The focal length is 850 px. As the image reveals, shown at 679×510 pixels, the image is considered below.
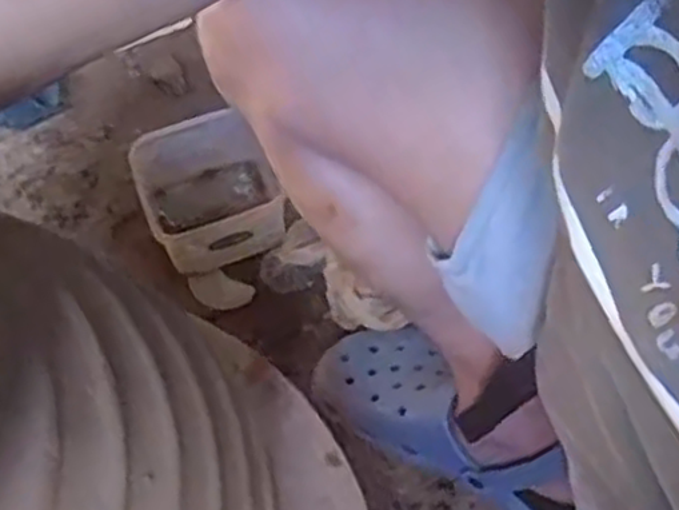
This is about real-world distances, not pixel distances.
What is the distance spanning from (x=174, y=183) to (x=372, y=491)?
1.245ft

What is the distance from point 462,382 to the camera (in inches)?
25.14

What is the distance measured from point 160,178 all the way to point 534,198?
1.700ft

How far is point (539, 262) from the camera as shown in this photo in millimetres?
492

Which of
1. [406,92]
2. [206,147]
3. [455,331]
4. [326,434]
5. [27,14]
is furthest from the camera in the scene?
[206,147]

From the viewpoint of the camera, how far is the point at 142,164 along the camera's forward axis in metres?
0.881

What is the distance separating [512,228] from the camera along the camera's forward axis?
48.3 centimetres

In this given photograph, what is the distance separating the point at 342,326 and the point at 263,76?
1.395 ft

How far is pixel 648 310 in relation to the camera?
295mm

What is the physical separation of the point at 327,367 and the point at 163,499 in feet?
1.718

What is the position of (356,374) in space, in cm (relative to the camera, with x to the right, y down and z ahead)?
(1.6, 10.8, 76.9)

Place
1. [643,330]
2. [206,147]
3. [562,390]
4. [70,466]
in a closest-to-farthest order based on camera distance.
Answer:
[70,466], [643,330], [562,390], [206,147]

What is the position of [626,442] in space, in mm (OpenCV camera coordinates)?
(121, 79, 357)

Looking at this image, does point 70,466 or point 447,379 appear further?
point 447,379

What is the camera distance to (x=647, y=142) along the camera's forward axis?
281mm

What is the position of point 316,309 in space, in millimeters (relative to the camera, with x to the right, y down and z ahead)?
(-23, 54, 862)

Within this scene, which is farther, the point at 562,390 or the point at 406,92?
the point at 406,92

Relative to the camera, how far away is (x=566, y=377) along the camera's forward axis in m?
0.407

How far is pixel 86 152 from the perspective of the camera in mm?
933

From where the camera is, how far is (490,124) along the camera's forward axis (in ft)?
1.553

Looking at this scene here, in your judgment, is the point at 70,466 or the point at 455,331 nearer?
the point at 70,466

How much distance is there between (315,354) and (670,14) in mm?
621

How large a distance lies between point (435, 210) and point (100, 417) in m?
0.296
